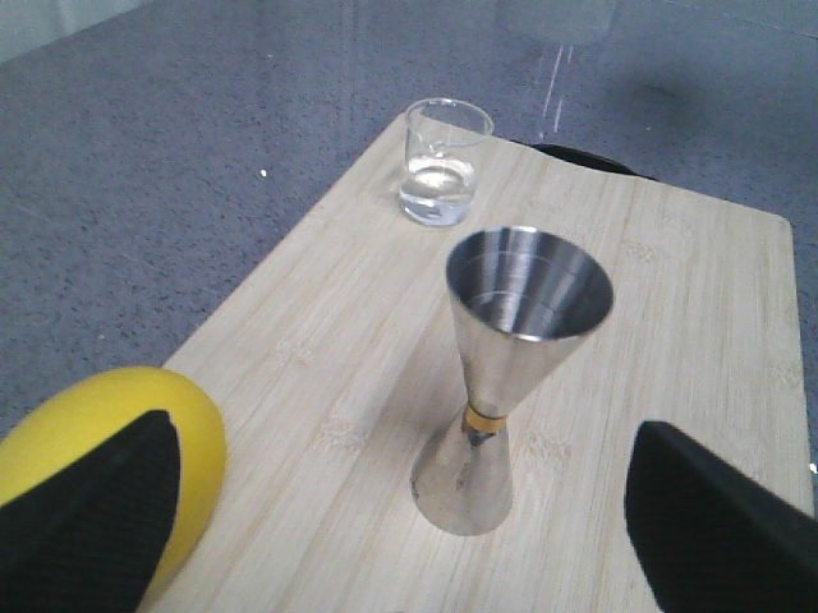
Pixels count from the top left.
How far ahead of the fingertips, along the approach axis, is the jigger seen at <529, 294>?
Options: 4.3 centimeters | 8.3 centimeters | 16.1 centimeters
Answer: 8.3 centimeters
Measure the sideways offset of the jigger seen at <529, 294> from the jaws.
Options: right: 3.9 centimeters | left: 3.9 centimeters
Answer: right: 3.9 centimeters
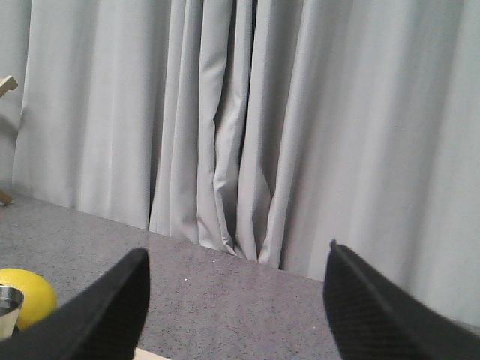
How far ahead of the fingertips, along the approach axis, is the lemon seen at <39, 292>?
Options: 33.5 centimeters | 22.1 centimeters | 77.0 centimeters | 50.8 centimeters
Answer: 22.1 centimeters
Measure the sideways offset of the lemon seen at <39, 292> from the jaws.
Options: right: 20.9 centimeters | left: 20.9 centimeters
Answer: left: 20.9 centimeters
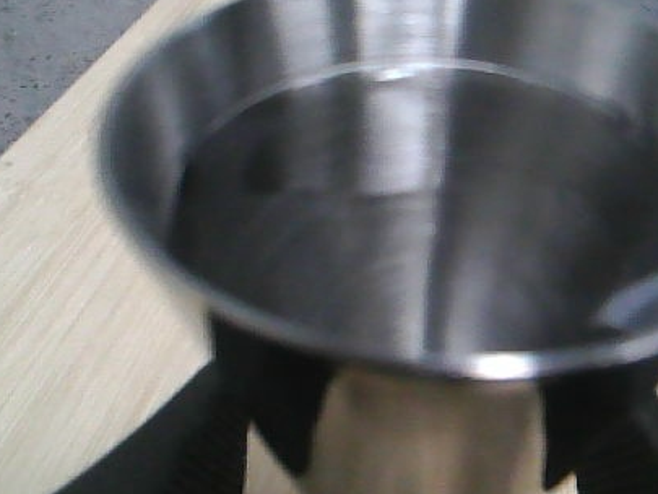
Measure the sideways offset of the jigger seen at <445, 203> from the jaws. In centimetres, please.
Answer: Right: 0.3 centimeters.
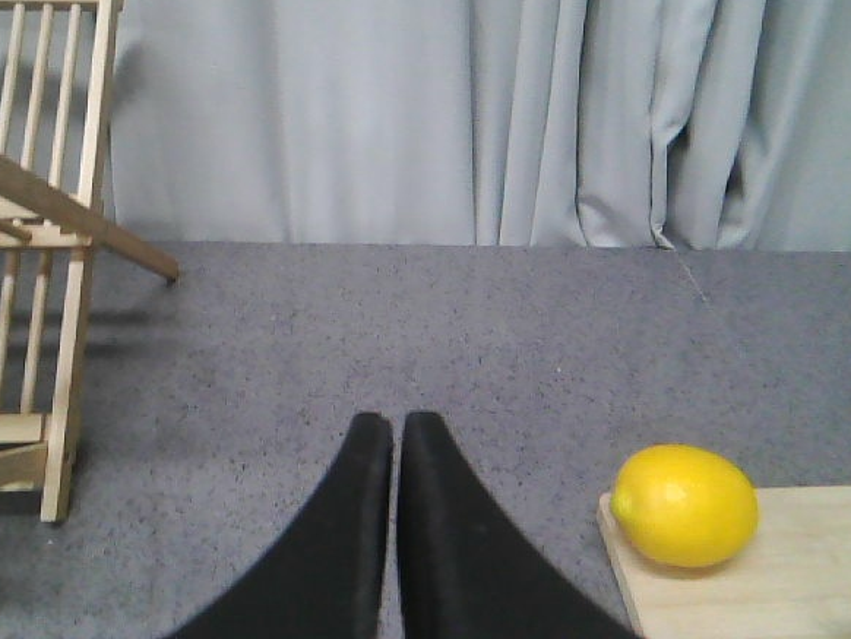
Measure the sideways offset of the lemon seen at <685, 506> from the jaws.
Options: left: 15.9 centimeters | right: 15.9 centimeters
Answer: right: 15.9 centimeters
